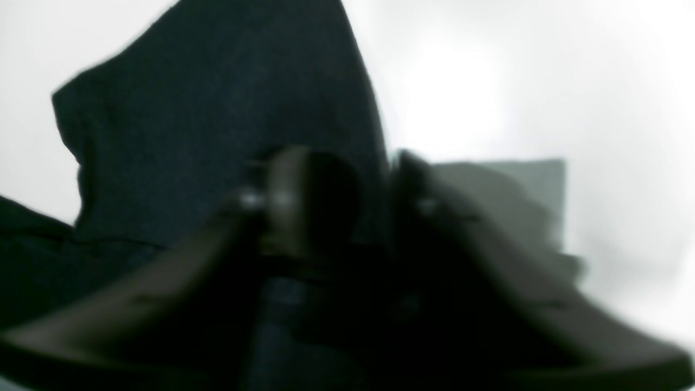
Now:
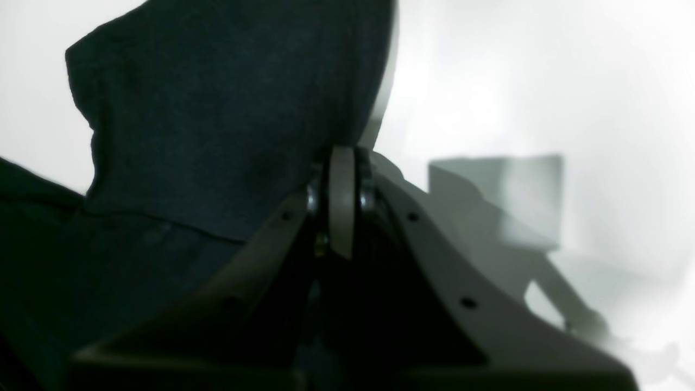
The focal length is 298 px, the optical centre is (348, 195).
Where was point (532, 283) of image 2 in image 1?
hidden
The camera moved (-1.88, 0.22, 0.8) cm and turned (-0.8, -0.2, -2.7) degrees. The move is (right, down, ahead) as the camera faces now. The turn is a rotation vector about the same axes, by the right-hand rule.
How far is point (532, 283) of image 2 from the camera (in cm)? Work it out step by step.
Same point in image 1: hidden, so can't triangulate
Depth by eye ≈ 13.1 cm
